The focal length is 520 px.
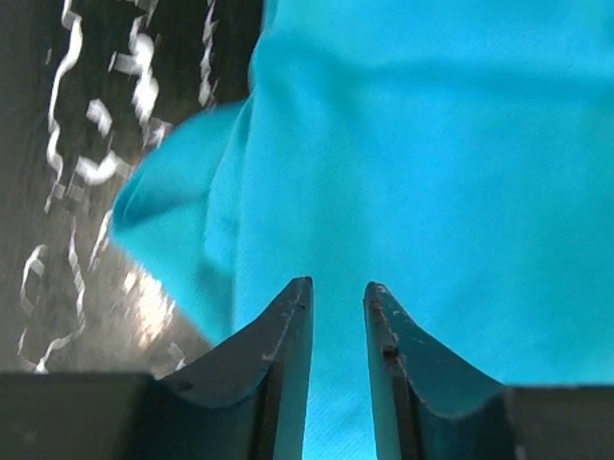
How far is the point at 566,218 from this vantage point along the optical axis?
19.3 centimetres

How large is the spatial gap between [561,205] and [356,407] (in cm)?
10.9

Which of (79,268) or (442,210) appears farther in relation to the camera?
(79,268)

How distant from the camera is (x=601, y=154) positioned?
190mm

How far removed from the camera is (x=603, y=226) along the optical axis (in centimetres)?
19.2

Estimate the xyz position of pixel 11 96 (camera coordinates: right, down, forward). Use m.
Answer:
(-0.114, -0.051, 0.208)

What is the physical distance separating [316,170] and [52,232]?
0.11m

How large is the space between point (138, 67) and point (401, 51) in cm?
10.2

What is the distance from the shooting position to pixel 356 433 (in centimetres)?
18.9

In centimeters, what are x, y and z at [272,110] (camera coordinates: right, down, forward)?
(-1.2, -4.1, 17.9)

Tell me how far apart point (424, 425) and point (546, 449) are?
0.50 inches

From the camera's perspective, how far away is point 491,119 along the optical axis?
7.45 inches

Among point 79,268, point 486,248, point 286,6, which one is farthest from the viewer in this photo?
point 79,268

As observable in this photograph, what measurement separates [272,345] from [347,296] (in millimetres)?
95

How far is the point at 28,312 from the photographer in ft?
0.74

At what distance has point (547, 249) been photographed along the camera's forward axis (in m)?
0.20

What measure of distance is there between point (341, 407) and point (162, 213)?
9.8 cm

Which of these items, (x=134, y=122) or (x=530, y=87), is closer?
(x=530, y=87)

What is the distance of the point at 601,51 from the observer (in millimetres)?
182

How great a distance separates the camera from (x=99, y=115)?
210mm

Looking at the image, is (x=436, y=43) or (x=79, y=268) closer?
(x=436, y=43)

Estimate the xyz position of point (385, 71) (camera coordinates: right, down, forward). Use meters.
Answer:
(0.028, -0.056, 0.183)

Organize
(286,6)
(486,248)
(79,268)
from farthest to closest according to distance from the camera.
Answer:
(79,268), (486,248), (286,6)
